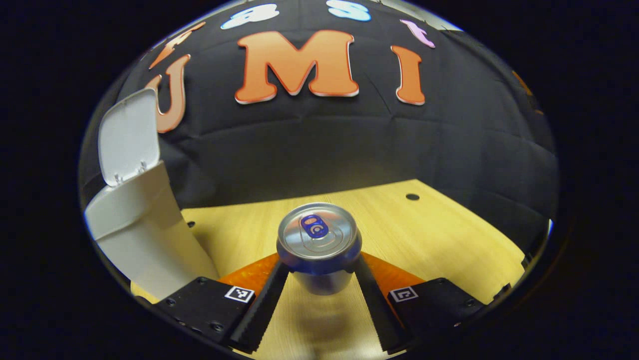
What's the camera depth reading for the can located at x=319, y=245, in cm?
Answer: 10.0 centimetres.
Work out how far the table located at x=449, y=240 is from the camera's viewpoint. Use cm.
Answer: 29.6 centimetres.
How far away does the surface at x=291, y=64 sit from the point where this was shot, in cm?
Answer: 33.8 centimetres.
